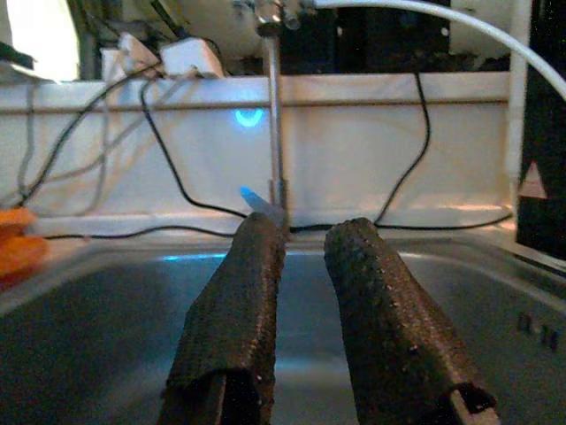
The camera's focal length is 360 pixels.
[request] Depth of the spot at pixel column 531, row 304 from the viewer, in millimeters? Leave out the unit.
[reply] 304
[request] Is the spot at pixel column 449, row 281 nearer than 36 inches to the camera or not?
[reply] Yes.
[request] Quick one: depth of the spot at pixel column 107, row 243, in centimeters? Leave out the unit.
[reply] 49
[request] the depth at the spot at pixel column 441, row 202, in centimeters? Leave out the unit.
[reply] 55
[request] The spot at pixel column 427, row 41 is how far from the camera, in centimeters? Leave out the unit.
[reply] 55
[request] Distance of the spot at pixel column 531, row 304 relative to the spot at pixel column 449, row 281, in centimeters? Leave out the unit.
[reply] 10
